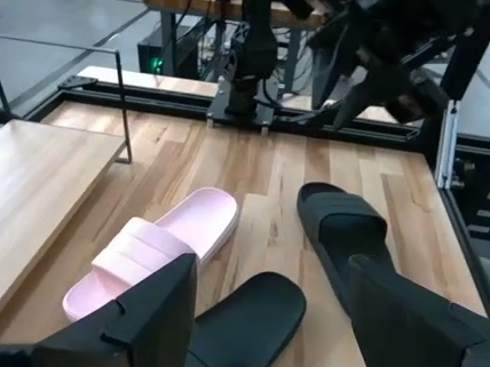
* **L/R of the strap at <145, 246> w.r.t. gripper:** left
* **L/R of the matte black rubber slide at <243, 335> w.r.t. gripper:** left
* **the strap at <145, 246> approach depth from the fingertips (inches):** 10.6
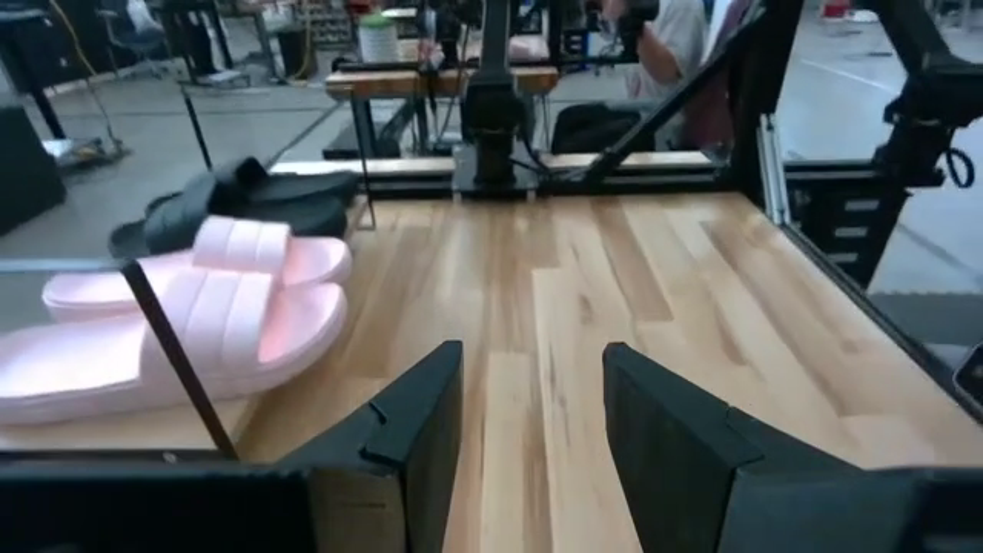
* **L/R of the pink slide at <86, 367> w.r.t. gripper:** left
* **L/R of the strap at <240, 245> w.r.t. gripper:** left
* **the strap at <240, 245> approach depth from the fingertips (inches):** 12.4
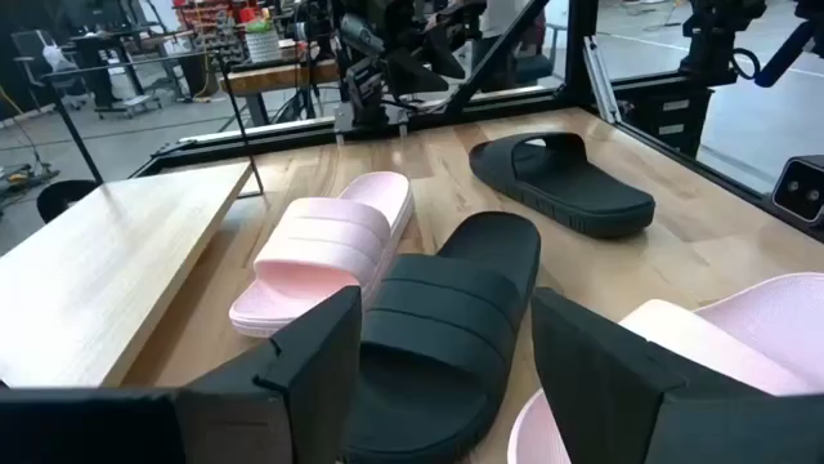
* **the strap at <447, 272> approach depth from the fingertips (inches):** 5.5
